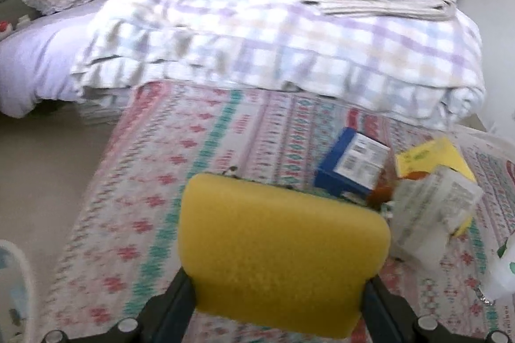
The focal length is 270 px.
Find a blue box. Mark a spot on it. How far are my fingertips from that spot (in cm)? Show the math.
Where the fingertips would meet: at (276, 272), depth: about 13.1 cm
Blue box: at (354, 162), depth: about 25.8 cm
Forward = object depth - fingertip depth = 25.8 - 13.1 = 12.7 cm
Right of the fingertips: about 7.6 cm
Down from the fingertips: about -7.3 cm
Straight-line distance = sqrt(forward^2 + right^2 + down^2) = sqrt(12.7^2 + 7.6^2 + (-7.3)^2) = 16.5 cm
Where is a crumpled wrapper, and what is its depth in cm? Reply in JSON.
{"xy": [434, 206], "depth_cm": 20.3}
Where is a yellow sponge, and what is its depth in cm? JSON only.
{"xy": [283, 259], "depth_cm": 10.0}
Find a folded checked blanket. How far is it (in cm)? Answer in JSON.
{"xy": [279, 42], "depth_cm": 29.6}
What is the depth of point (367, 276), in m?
0.100
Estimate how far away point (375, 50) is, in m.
0.283
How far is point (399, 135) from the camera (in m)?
0.345
